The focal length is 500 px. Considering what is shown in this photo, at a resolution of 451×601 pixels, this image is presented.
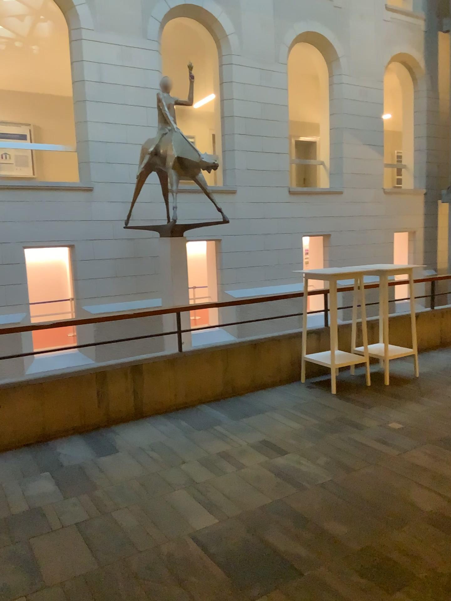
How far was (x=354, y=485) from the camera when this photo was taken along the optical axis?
3037 millimetres

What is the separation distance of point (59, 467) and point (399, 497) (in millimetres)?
2225

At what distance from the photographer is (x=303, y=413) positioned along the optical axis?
4.35 metres

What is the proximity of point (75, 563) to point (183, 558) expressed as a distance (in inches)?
20.6

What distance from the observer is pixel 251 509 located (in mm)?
2828

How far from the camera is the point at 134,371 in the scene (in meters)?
4.42

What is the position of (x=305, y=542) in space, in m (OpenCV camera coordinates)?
(0.41, 1.25, 2.51)

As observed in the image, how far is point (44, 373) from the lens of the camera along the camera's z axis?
412 centimetres

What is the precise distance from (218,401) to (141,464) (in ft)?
4.89

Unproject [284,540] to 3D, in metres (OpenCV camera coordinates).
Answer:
(0.30, 1.25, 2.53)

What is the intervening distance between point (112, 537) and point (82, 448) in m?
1.24

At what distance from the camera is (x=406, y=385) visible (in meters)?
5.00

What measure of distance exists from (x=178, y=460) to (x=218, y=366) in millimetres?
1485

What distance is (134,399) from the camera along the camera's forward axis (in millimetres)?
4410

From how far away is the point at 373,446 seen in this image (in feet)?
11.8

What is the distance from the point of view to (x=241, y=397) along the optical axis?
497 centimetres

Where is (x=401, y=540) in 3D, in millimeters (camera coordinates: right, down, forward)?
(887, 1233, 2500)
